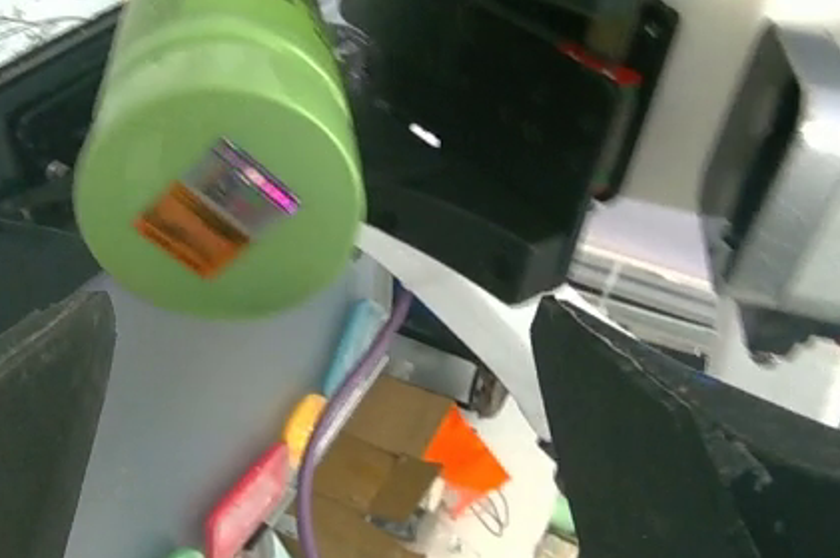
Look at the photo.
**Question:** How far must you still advance to be level with the green pill bottle?
**Answer:** Roughly 0.3 in.

**Question:** Is the green pill bottle on the left or right of the gripper as seen in the photo?
**Answer:** Left.

